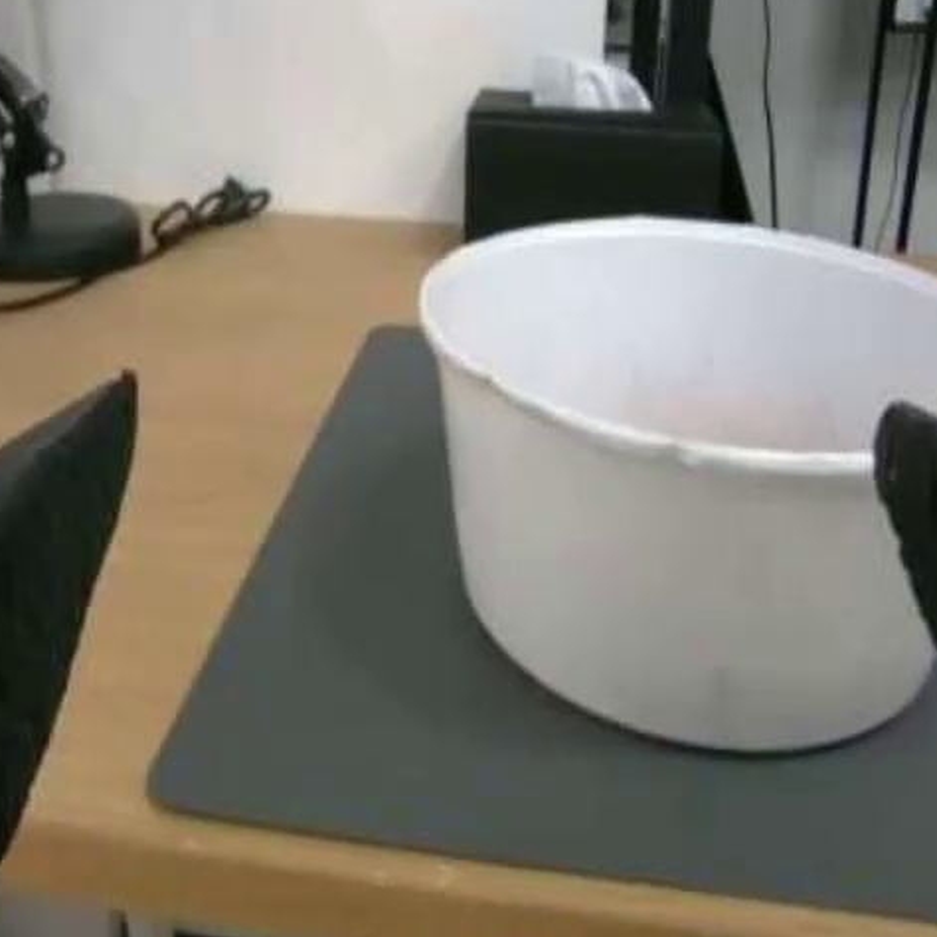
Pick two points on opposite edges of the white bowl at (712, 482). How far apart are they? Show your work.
Real span ≈ 21.6 cm
Endpoints: (667, 737), (758, 231)
Span in the image = sqrt((758 - 667)^2 + (737 - 231)^2) = 514 px
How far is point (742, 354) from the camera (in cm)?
46.2
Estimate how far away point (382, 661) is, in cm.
36.8
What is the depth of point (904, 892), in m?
0.28
